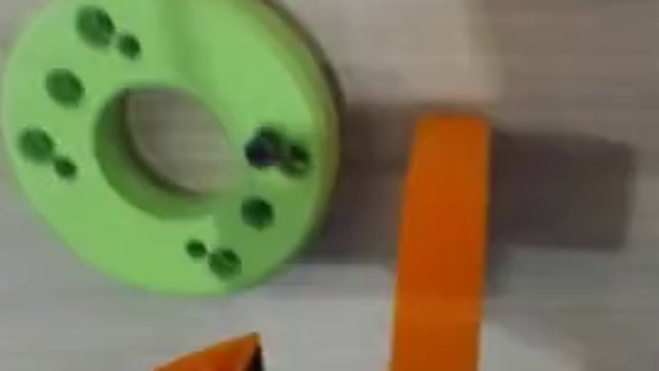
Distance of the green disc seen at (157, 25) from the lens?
22.0 centimeters
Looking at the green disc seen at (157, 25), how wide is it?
8.7 centimeters
